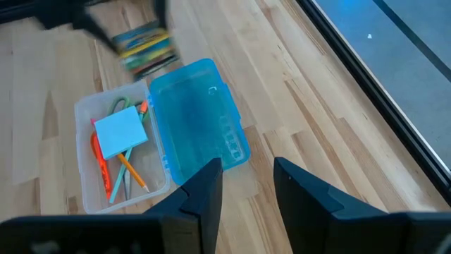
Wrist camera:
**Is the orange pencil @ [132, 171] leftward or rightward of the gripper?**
Easy: left.

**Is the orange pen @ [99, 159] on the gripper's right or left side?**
Easy: left.

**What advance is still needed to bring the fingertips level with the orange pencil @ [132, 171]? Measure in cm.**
Around 24.3 cm to go.

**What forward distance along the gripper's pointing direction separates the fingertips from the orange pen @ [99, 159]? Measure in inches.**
Approximately 10.5 in.

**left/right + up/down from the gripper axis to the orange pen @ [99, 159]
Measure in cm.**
It's 24.5 cm left and 13.9 cm down in the gripper's frame.

